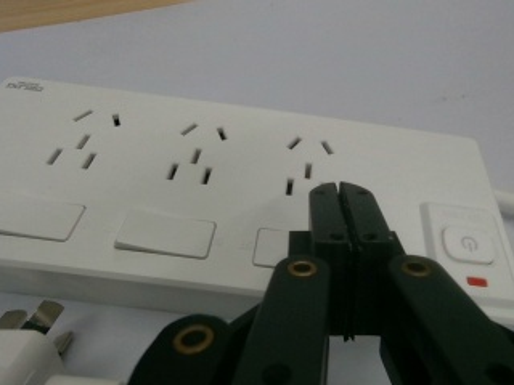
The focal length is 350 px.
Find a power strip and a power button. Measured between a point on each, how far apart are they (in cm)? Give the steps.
Power strip: pixel (135, 191), depth: about 12.3 cm
Power button: pixel (468, 244), depth: about 12.1 cm
Gap in the image plane: about 11.8 cm
Depth gap = 12.3 - 12.1 = 0.2 cm
Distance = sqrt(gap in the image plane^2 + depth gap^2) = sqrt(11.8^2 + 0.2^2) = 11.8 cm
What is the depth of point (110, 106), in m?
0.148
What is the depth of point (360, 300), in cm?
7.9
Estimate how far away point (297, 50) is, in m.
0.237
